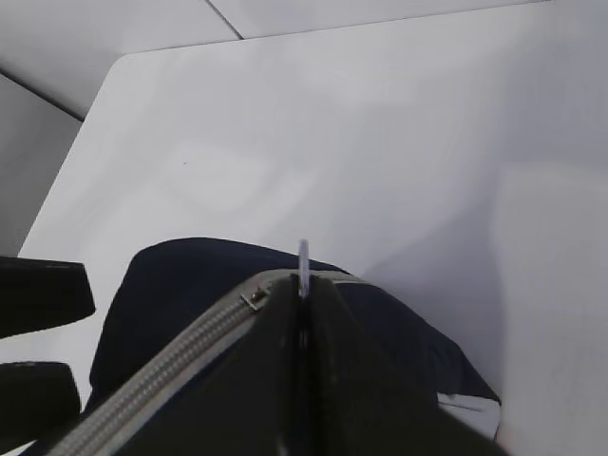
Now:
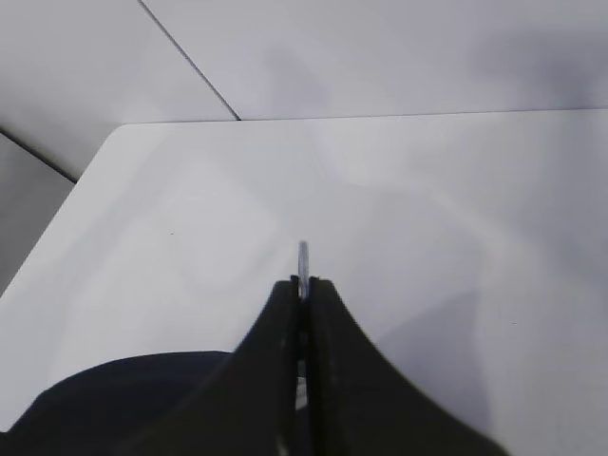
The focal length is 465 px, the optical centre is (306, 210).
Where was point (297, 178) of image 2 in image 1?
[308, 97]
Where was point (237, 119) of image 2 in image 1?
[240, 38]
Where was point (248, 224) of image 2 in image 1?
[260, 149]
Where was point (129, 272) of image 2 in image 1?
[145, 204]
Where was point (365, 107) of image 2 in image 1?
[377, 14]
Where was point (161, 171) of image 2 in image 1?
[166, 100]
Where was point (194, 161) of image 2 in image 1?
[199, 87]
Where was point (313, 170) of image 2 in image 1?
[323, 88]
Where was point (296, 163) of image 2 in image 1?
[306, 82]
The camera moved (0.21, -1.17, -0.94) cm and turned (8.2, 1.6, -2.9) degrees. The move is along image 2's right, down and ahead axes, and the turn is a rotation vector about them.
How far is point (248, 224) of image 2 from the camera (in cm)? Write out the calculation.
In image 1: (260, 149)
Lens distortion: small
With the camera's turn undone = (260, 149) rotated by (-8.2, -1.6, 2.9) degrees = (249, 213)
Disparity in y = 213 − 224 = -11 px
Pixels from centre = 213 − 210 = 3 px
Depth = (focal length × move down − pixels from centre × move ahead) ÷ disparity = (465 × (-1.17) − 3 × (-0.94)) ÷ (-11) = (-544.05 − (-2.82)) ÷ (-11) = -541.23 ÷ (-11) = 49.2 cm
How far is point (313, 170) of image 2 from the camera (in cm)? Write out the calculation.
In image 1: (323, 88)
Lens distortion: small
With the camera's turn undone = (323, 88) rotated by (-8.2, -1.6, 2.9) degrees = (314, 158)
Disparity in y = 158 − 170 = -12 px
Pixels from centre = 158 − 210 = -52 px
Depth = (focal length × move down − pixels from centre × move ahead) ÷ disparity = (465 × (-1.17) − (-52) × (-0.94)) ÷ (-12) = (-544.05 − 48.88) ÷ (-12) = -592.93 ÷ (-12) = 49.4 cm
